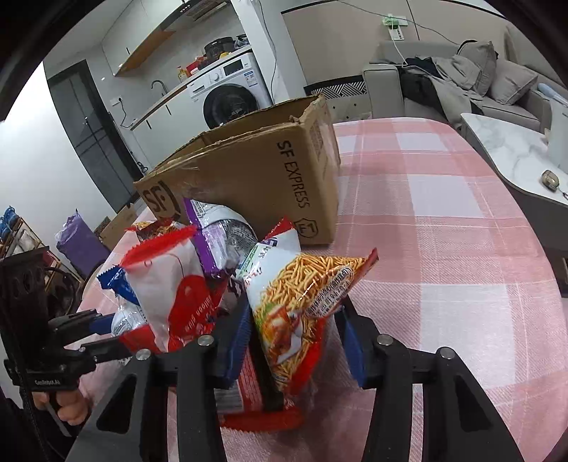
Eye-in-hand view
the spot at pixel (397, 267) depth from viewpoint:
171 mm.
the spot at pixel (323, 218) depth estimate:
193 mm.
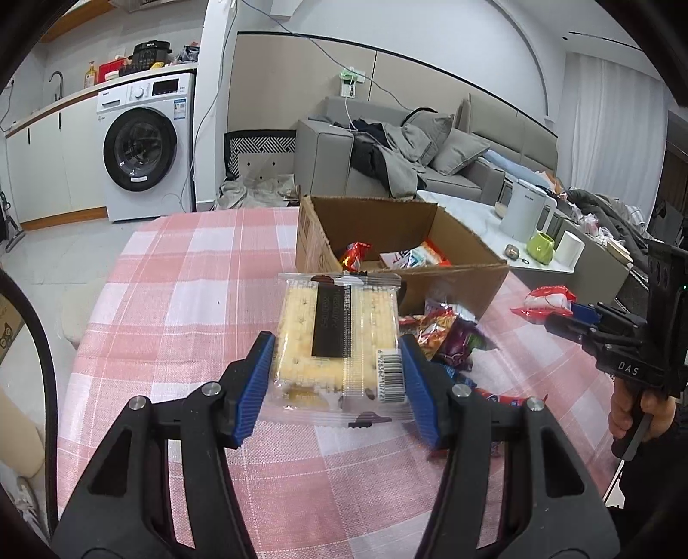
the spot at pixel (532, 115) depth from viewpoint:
2844 mm.
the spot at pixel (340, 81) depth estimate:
2259 mm.
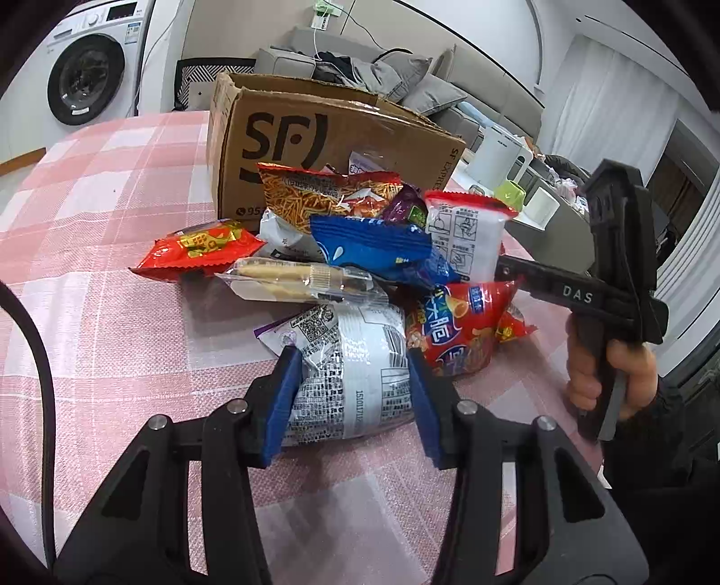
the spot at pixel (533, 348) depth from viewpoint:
258 mm.
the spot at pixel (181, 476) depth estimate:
55 mm.
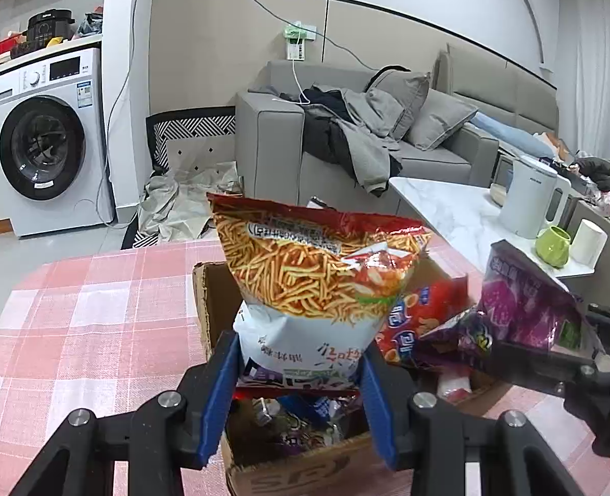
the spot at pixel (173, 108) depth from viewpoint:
2240 mm.
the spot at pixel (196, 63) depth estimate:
2114 mm.
